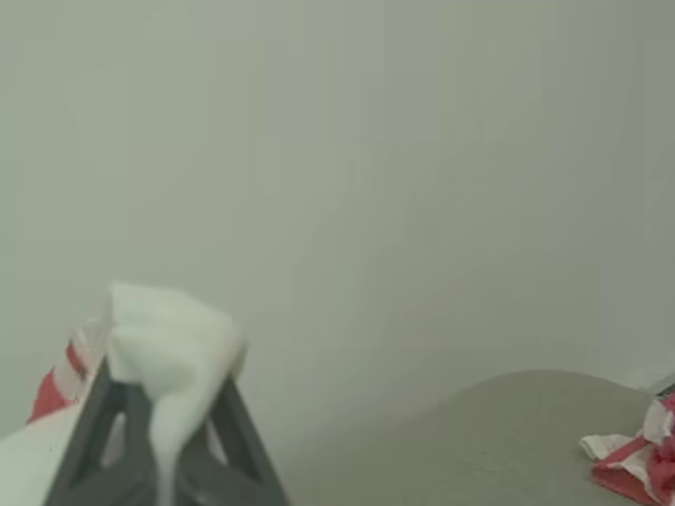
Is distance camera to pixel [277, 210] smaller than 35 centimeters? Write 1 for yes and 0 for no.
0
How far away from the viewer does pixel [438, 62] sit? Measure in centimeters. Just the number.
79
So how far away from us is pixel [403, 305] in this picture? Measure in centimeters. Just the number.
82
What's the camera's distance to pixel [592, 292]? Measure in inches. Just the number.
42
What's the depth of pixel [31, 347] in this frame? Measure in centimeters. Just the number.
53
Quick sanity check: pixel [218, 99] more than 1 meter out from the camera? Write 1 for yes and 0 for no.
0
